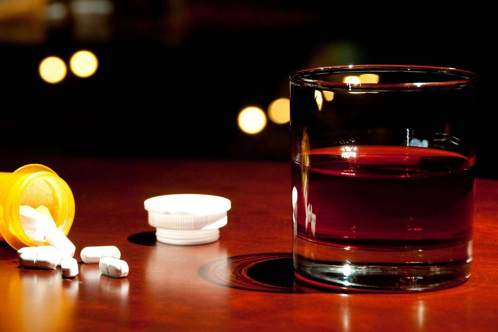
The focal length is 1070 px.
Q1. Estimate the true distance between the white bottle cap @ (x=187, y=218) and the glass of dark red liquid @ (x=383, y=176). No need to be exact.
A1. 116 mm

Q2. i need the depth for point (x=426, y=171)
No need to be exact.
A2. 439 mm

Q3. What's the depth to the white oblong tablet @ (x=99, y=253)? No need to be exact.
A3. 479 mm

